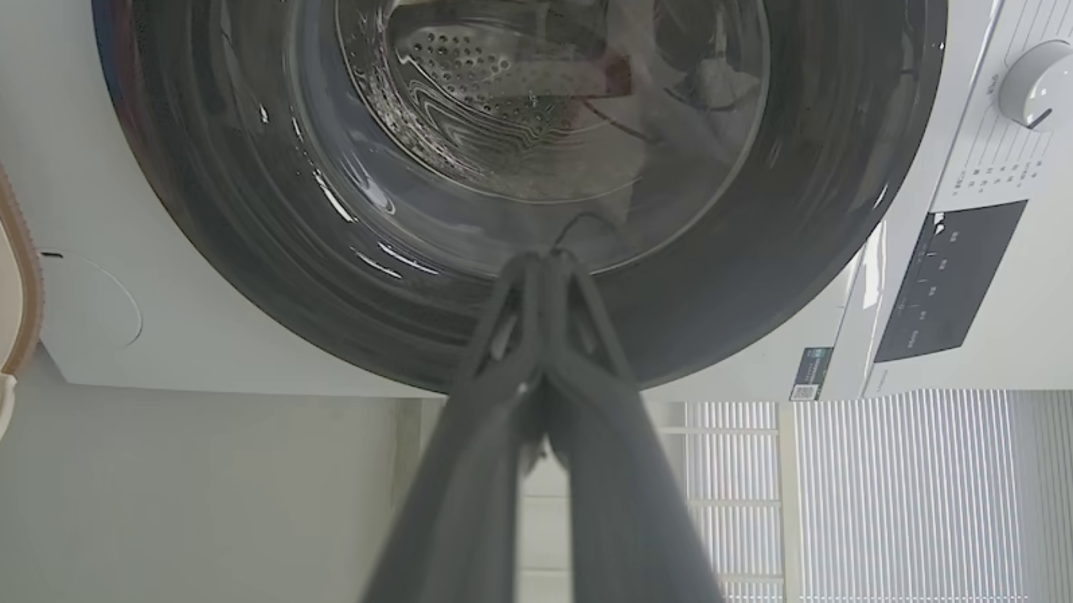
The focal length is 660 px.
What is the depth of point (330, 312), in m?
0.474
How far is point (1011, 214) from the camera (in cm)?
49.5
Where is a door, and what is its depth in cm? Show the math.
Location: (858, 98)
Edges: (105, 76), (939, 76)
Size in pixels = 939 - 105 = 834 px
Real size ≈ 48.9 cm
Distance from the camera = focal length * real size / size in pixels = 660 * 48.9 / 834 = 38.7 cm
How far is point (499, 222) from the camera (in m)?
0.524
